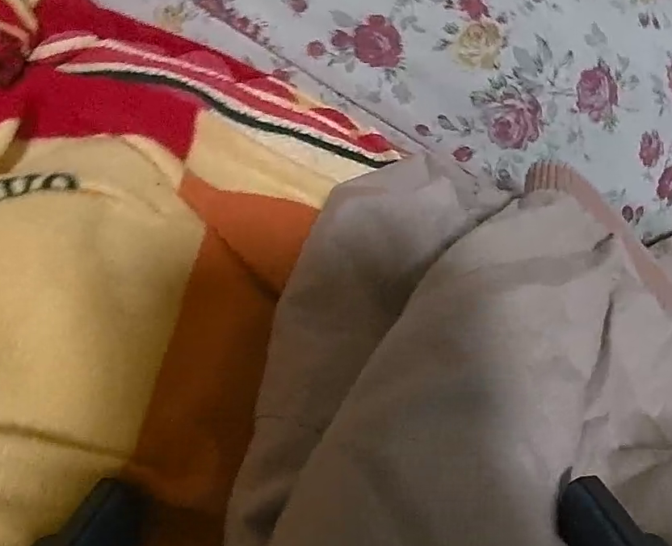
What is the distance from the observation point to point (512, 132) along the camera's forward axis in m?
0.226

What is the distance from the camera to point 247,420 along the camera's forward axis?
0.121 meters

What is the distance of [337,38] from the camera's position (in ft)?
0.703

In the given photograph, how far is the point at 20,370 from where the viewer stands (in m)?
0.102

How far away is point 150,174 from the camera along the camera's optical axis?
6.40 inches

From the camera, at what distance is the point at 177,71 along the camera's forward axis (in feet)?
0.688

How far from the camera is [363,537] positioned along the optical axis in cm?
7.1

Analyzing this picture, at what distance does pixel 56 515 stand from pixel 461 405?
87 mm

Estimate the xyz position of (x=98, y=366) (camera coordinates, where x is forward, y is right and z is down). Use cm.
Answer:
(11.4, -6.0, 2.2)

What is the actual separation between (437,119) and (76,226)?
166 mm

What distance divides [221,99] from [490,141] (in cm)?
12.7

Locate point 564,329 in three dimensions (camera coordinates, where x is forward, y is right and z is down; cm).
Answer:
(11.0, 5.5, 1.3)

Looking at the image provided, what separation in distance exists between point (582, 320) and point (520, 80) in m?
0.145

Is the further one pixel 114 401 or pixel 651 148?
pixel 651 148

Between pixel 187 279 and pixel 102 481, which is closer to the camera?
pixel 102 481

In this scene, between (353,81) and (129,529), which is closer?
(129,529)

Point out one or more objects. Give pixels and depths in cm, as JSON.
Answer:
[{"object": "garment", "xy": [414, 455], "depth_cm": 7.9}]

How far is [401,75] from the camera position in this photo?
0.721ft
